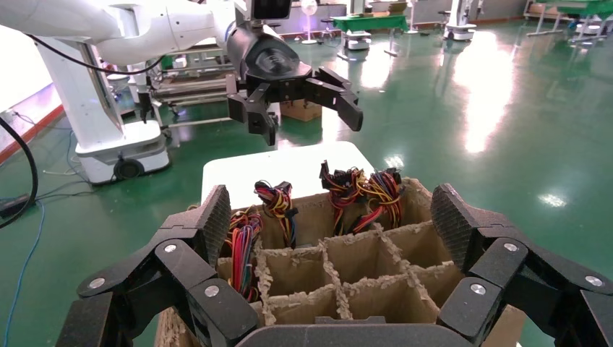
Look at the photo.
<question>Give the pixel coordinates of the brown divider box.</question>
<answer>(405, 283)</answer>
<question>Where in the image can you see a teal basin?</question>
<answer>not in view</answer>
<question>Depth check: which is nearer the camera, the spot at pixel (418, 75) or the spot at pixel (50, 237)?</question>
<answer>spot at pixel (50, 237)</answer>
